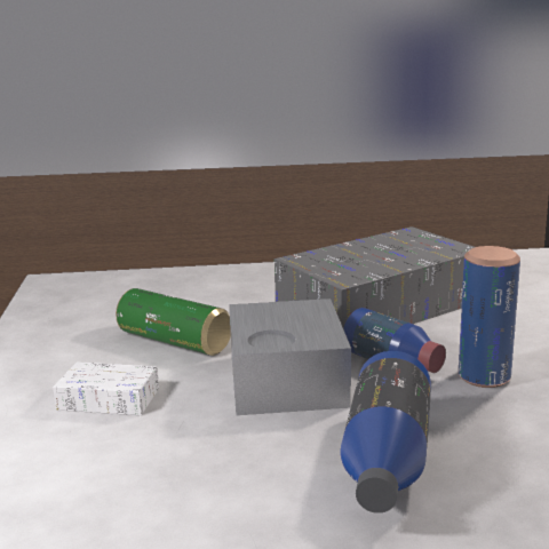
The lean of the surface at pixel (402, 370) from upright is 75 deg.
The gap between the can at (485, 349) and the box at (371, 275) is 11.9 cm.
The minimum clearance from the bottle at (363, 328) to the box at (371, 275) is 1.5 cm.
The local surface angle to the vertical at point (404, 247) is 90 deg.
